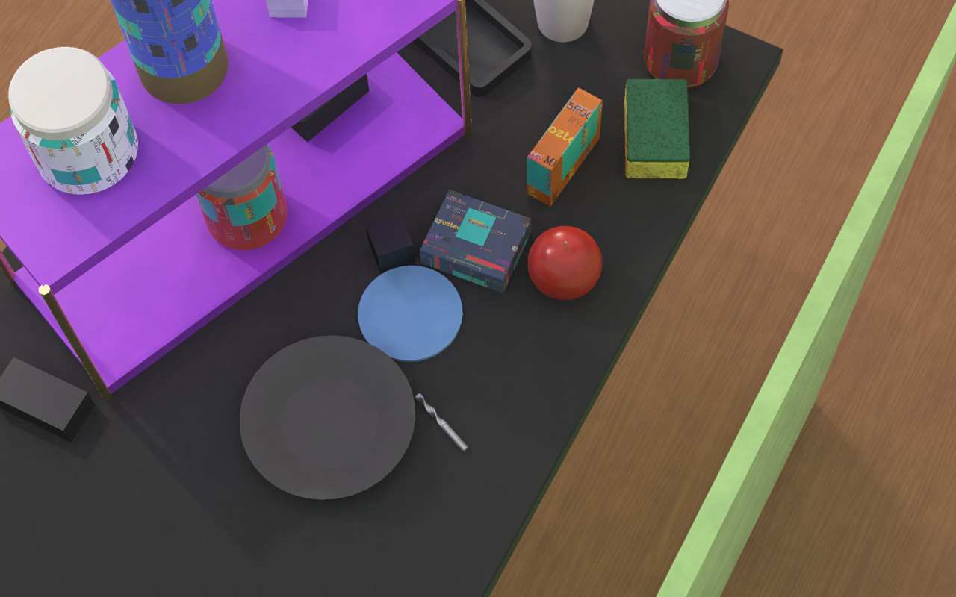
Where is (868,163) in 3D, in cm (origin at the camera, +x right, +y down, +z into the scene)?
(58.2, -20.2, 252.8)

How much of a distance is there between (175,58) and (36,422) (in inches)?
14.92

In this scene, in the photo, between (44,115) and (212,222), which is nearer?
(44,115)

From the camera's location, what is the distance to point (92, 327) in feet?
5.12

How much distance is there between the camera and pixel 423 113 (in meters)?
1.65

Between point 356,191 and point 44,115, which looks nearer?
point 44,115

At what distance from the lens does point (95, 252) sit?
1.36 m

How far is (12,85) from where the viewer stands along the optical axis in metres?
1.31

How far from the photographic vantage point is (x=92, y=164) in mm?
1337

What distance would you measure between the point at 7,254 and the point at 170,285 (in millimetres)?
168

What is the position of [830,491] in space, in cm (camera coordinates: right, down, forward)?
(48.0, 26.3, 230.9)

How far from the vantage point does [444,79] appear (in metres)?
1.69

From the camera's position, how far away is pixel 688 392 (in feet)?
7.79

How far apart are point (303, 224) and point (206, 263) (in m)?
0.10

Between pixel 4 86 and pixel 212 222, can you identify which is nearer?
pixel 212 222

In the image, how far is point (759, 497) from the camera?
1945mm

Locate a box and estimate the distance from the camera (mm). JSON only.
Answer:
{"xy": [476, 241], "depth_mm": 1574}

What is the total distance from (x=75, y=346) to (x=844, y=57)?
1.54 m
